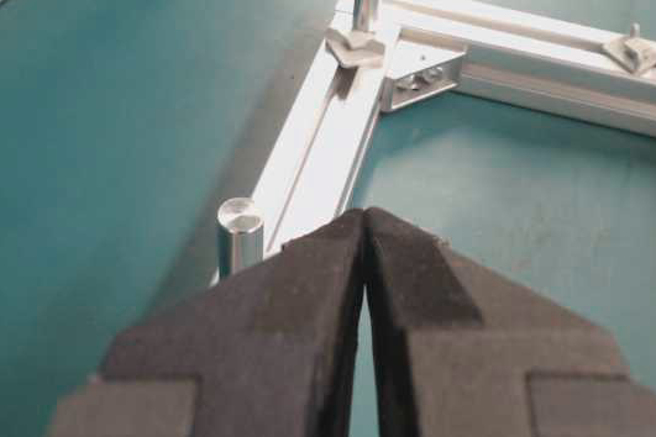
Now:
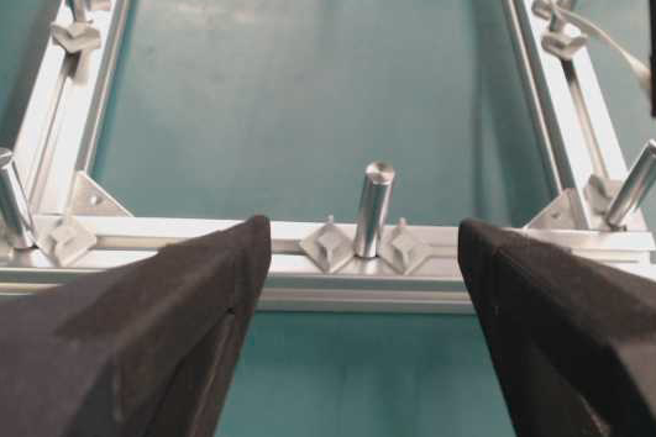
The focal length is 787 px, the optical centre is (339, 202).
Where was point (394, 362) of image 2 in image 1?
out of view
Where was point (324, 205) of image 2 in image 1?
out of view
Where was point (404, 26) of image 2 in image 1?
out of view
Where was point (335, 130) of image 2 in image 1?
out of view
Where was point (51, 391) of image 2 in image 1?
on the gripper
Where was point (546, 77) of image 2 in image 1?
out of view
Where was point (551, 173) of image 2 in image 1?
out of view
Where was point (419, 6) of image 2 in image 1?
out of view
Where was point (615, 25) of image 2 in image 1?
out of view
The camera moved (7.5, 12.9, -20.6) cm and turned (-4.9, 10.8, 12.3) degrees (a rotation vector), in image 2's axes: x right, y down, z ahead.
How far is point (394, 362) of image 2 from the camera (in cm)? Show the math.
Match in image 1: out of view, so can't triangulate
Depth ≈ 35.4 cm
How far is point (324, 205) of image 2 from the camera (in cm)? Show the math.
Match in image 1: out of view, so can't triangulate
Depth ≈ 40.7 cm
